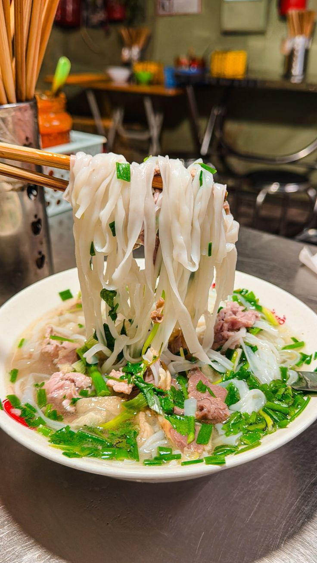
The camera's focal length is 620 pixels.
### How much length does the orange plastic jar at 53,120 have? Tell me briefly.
Somewhere around 0.3 ft.

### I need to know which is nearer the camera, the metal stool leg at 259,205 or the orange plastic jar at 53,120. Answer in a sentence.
The orange plastic jar is nearer the lens.

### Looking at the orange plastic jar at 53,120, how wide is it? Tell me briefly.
0.2 ft wide.

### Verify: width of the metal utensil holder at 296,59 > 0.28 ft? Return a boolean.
false

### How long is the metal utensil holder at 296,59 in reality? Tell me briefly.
close to 0.5 ft

